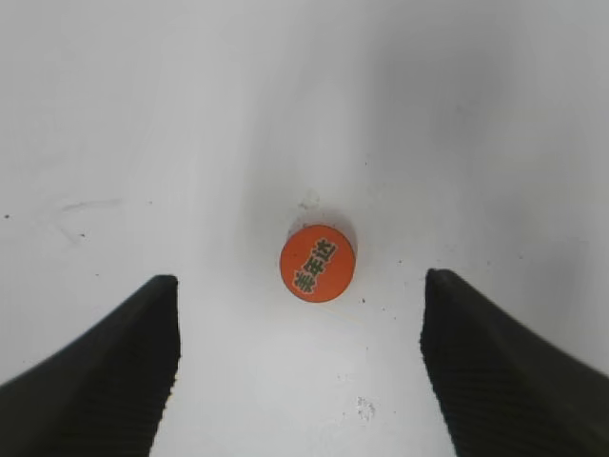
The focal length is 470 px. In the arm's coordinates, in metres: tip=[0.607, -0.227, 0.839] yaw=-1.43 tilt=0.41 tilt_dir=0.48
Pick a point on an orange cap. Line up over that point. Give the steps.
Orange cap: pixel (318, 257)
Where the gripper would land: (317, 277)
Gap right in the picture ≈ 0.000 m
Gap up in the picture ≈ 0.007 m
Picture right, in the arm's axes = (cos(yaw), sin(yaw)) = (cos(-1.43), sin(-1.43)) = (0.140, -0.990)
Picture up, in the arm's axes = (-sin(yaw), cos(yaw)) = (0.990, 0.140)
Move = gap right · picture right + gap up · picture up = 0.000 · (0.140, -0.990) + 0.007 · (0.990, 0.140) = (0.007, 0.001) m
Goal = tip + move = (0.607, -0.227) + (0.007, 0.001) = (0.614, -0.226) m
Distance to move = √(0.007² + 0.001²) = 0.007 m
Already lined up (within 0.02 m)? 0.007 < 0.02, so yes
